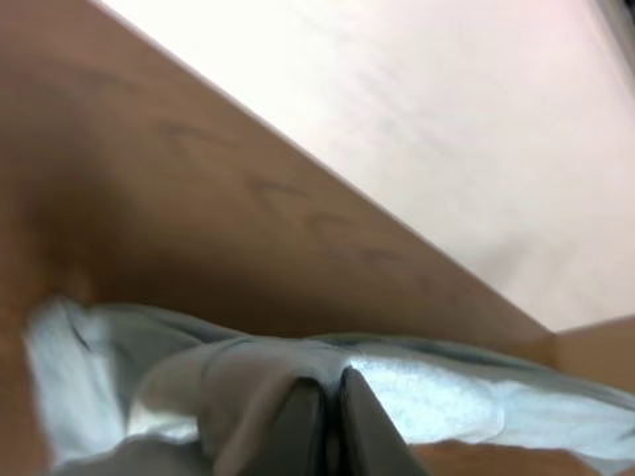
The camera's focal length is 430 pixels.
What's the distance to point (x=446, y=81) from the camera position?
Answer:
0.494 m.
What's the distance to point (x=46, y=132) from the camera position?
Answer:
0.359 m.
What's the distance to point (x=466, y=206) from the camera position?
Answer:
0.674 m.
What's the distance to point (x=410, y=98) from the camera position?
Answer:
0.516 m.
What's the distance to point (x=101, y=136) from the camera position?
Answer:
0.391 m.
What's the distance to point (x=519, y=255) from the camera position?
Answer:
0.777 m.
